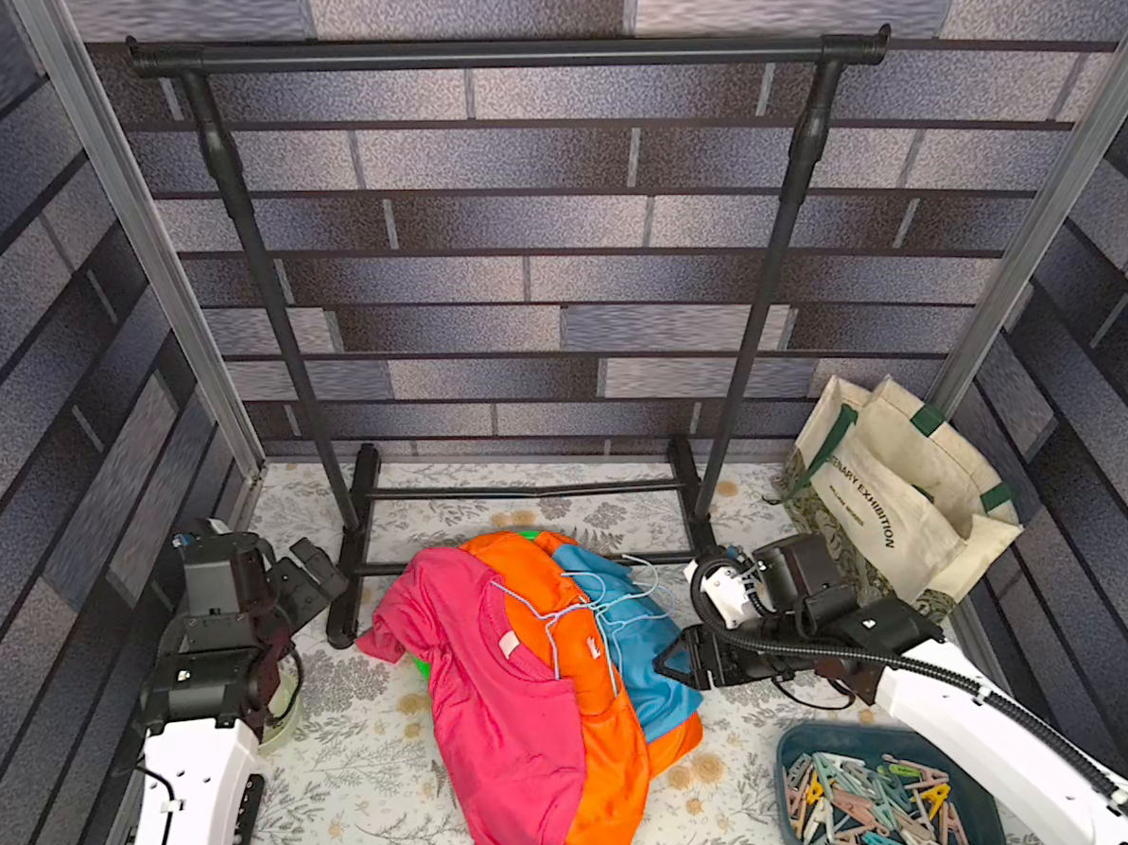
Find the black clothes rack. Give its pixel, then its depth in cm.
(689, 491), 115.1 cm
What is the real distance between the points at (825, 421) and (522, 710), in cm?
64.0
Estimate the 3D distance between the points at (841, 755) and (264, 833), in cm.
72.9
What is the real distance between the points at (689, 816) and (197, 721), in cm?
60.3
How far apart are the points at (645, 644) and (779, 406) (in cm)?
55.9
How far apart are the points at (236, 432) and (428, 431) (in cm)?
33.0
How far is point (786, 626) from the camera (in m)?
0.661
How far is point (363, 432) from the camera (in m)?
1.232
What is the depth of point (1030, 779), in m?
0.459
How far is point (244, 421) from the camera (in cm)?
119.0
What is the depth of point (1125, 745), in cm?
80.6
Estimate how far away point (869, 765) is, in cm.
87.6
